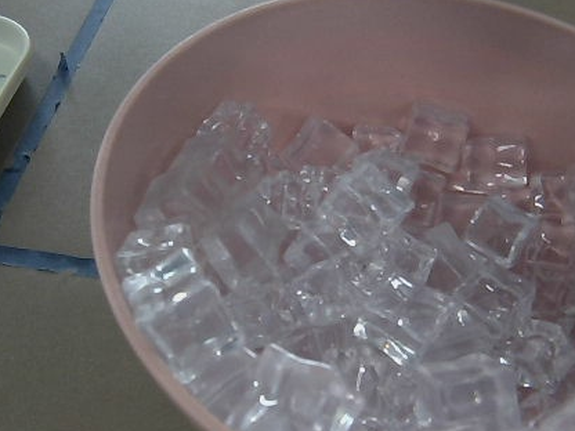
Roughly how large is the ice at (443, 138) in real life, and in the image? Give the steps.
Actual size: about 2.2 cm
Edge pixels: (407, 128), (463, 145)
Size in pixels = sqrt((463 - 407)^2 + (145 - 128)^2) = 59 px
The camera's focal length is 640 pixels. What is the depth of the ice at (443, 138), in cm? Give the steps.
Distance from the camera = focal length * actual size / size in pixels = 640 * 2.2 / 59 = 23.9 cm
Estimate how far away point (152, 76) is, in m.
0.196
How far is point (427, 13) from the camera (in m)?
0.238
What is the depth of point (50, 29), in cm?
37.2
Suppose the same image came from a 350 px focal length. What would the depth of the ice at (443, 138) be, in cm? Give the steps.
Distance from the camera = focal length * actual size / size in pixels = 350 * 2.2 / 59 = 13.1 cm
